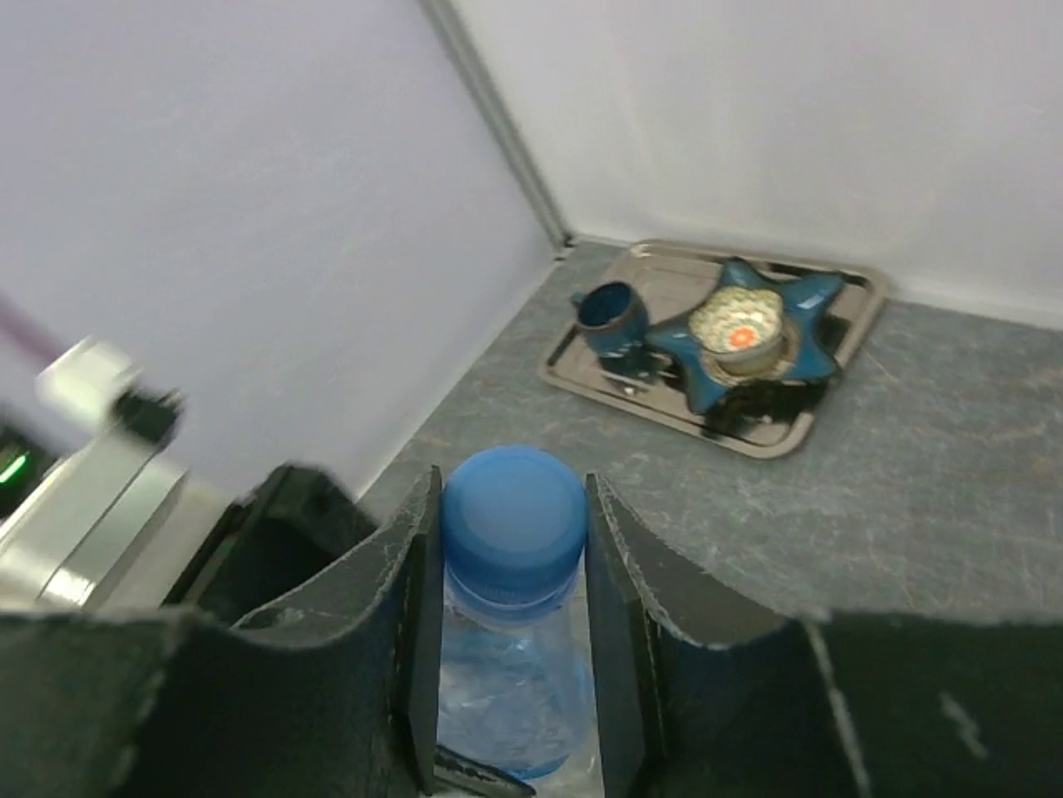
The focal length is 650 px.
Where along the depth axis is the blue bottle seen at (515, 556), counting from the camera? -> 123 millimetres
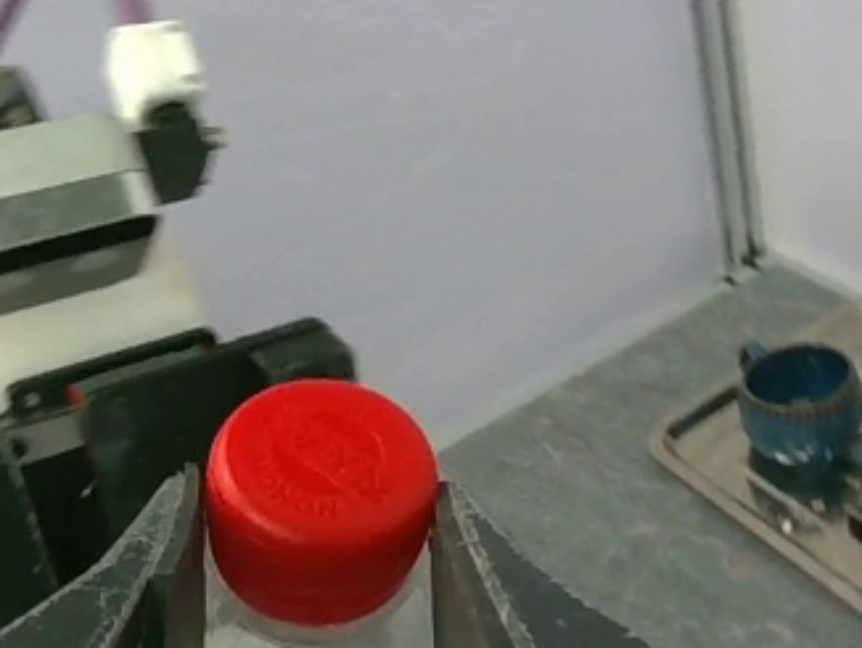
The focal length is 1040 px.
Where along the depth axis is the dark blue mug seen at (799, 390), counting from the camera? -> 776 millimetres
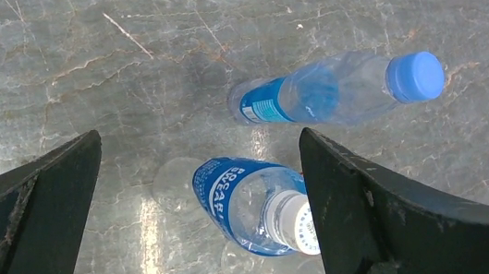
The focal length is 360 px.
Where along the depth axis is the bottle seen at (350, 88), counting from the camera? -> 267 millimetres
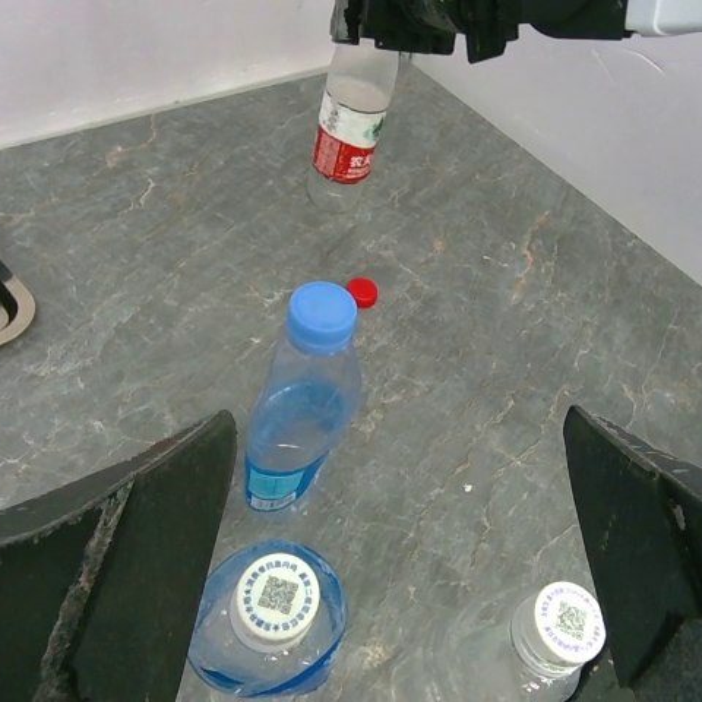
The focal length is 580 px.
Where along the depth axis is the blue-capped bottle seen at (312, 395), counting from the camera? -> 292 millimetres
